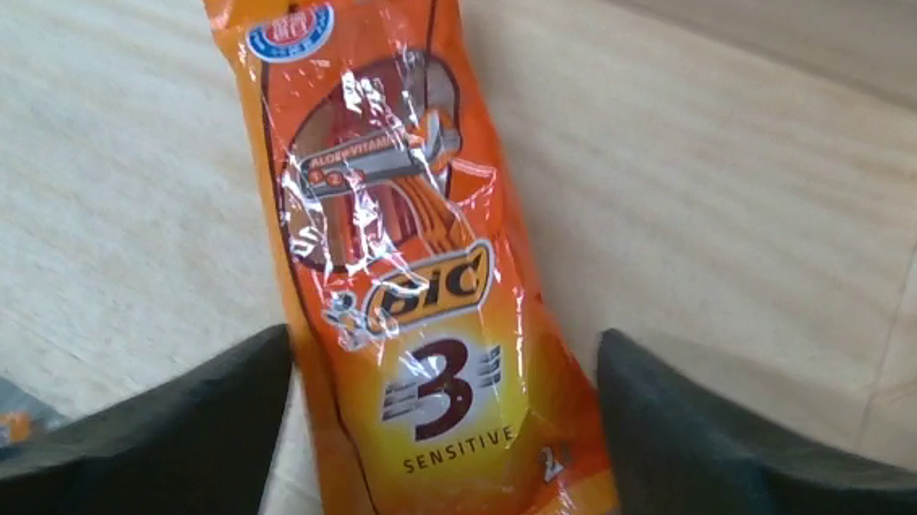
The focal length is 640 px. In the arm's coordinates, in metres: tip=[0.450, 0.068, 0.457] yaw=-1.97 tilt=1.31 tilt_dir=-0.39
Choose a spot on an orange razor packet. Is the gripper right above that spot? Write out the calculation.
Orange razor packet: pixel (456, 426)
Going straight down, the gripper lands at: (440, 341)
Offset right in the image ≈ 0.005 m
Offset up in the image ≈ -0.022 m
Image right, in the arm's axes = (cos(yaw), sin(yaw)) = (cos(-1.97), sin(-1.97)) = (-0.389, -0.921)
Image up, in the arm's axes = (-sin(yaw), cos(yaw)) = (0.921, -0.389)
Move = offset right × image right + offset up × image up = 0.005 × (-0.389, -0.921) + (-0.022) × (0.921, -0.389) = (-0.022, 0.004) m
New position = tip + move = (0.450, 0.068) + (-0.022, 0.004) = (0.428, 0.072) m
Distance to move = √((-0.022)² + 0.004²) = 0.022 m
Lined up (within 0.02 m)? 0.022 ≥ 0.02, so no
